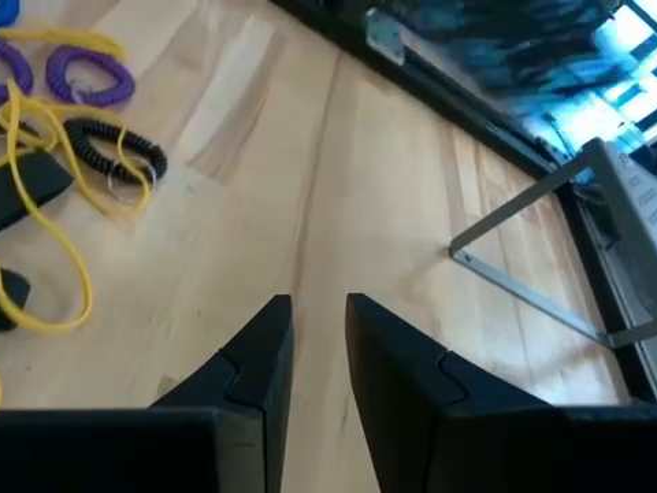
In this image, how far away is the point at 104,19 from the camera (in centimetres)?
30.0

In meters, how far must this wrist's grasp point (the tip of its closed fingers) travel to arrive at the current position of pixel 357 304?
0.012

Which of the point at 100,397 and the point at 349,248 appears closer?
the point at 100,397

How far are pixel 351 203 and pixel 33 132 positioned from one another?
0.705ft

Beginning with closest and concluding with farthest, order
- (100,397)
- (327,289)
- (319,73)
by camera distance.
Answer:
(100,397) → (327,289) → (319,73)

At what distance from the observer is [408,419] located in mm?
72

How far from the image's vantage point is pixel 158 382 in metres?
0.194

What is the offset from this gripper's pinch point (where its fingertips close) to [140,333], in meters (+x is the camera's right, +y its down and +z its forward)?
(-0.088, 0.022, 0.091)

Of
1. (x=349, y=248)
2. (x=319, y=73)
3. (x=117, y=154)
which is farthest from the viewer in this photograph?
(x=319, y=73)

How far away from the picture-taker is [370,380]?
3.52 inches

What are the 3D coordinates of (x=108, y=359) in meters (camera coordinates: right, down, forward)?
(-0.096, 0.049, 0.186)

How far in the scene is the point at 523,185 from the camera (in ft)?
1.831

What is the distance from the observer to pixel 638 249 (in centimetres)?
24.4

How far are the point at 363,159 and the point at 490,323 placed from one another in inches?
6.66

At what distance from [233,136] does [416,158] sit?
0.668 feet

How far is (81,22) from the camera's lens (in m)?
0.286

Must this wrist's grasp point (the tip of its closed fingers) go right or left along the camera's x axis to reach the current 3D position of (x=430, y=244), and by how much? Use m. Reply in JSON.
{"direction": "right", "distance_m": 0.083}

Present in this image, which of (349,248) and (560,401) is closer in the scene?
(349,248)

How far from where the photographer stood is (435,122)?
0.517 meters

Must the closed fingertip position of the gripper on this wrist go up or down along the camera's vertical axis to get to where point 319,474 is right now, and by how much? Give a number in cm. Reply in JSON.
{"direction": "down", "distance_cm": 9.2}

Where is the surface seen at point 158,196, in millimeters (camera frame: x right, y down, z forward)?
(-97, -29, 247)

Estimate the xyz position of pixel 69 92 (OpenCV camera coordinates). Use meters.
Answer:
(-0.148, -0.088, 0.241)

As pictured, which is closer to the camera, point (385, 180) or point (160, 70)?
point (160, 70)

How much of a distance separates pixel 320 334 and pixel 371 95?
295 mm

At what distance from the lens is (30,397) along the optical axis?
162 mm

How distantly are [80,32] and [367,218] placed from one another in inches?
9.20

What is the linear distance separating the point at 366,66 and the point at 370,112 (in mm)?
86
